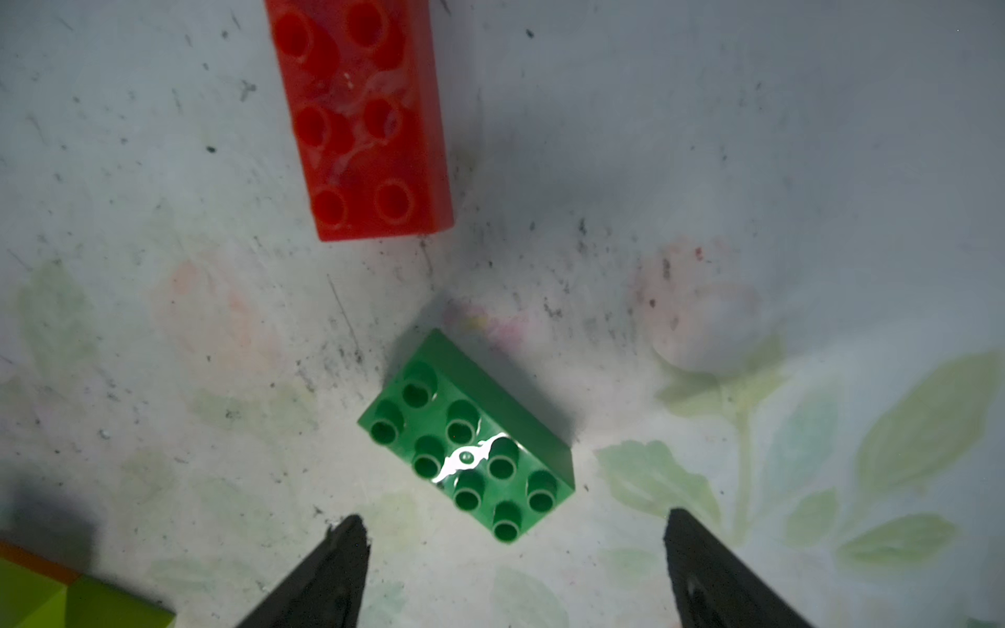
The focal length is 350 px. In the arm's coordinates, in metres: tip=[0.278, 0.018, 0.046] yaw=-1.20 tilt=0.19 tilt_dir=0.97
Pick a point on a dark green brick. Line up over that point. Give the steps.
Dark green brick: pixel (468, 439)
Where the gripper would land: (514, 483)
Gap right in the picture ≈ -0.012 m
Gap up in the picture ≈ 0.016 m
Picture right, in the arm's axes = (cos(yaw), sin(yaw)) = (cos(-1.20), sin(-1.20)) = (0.362, -0.932)
Picture up, in the arm's axes = (-sin(yaw), cos(yaw)) = (0.932, 0.362)
Move = gap right * picture right + gap up * picture up = -0.012 * (0.362, -0.932) + 0.016 * (0.932, 0.362) = (0.011, 0.017) m
Goal = tip + move = (0.278, 0.018) + (0.011, 0.017) = (0.289, 0.035) m
Distance to move = sqrt(0.011^2 + 0.017^2) = 0.02025 m
Lined up before moving (within 0.02 m)? 0.02025 >= 0.02, so no
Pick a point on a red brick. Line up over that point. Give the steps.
Red brick: pixel (364, 125)
Where the gripper would land: (514, 483)
Gap right in the picture ≈ -0.034 m
Gap up in the picture ≈ 0.093 m
Picture right, in the arm's axes = (cos(yaw), sin(yaw)) = (cos(-1.20), sin(-1.20)) = (0.362, -0.932)
Picture up, in the arm's axes = (-sin(yaw), cos(yaw)) = (0.932, 0.362)
Move = gap right * picture right + gap up * picture up = -0.034 * (0.362, -0.932) + 0.093 * (0.932, 0.362) = (0.074, 0.065) m
Goal = tip + move = (0.278, 0.018) + (0.074, 0.065) = (0.352, 0.083) m
Distance to move = sqrt(0.074^2 + 0.065^2) = 0.098 m
Lined up before moving (within 0.02 m)? 0.098 >= 0.02, so no
